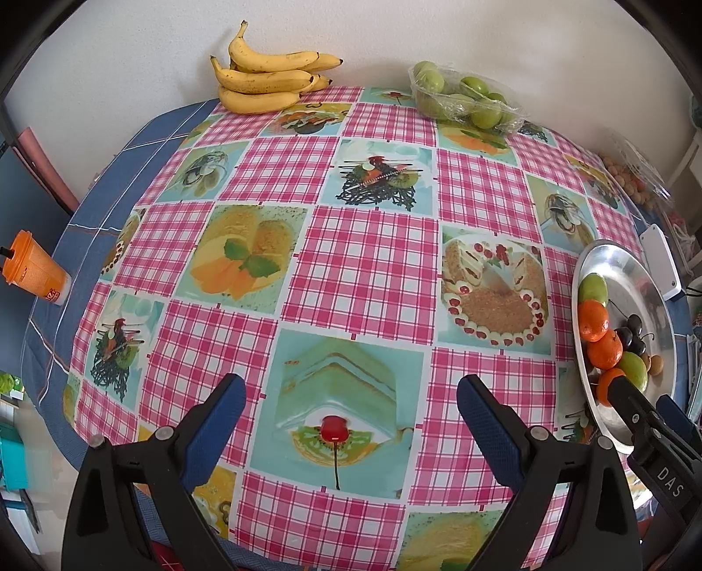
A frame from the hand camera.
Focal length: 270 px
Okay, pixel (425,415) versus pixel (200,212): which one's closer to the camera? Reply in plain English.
Pixel (425,415) sits closer.

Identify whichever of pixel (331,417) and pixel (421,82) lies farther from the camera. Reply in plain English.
Pixel (421,82) is more distant.

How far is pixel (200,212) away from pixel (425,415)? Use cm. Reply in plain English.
roughly 31.3 cm

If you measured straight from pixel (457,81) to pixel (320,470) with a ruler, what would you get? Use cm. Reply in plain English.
Somewhere around 51.5 cm.

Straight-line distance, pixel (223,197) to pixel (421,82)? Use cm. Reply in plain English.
approx 31.5 cm

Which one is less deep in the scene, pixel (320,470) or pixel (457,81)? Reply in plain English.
Pixel (320,470) is nearer the lens.

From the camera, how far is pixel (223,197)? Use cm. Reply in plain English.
27.8 cm or so.

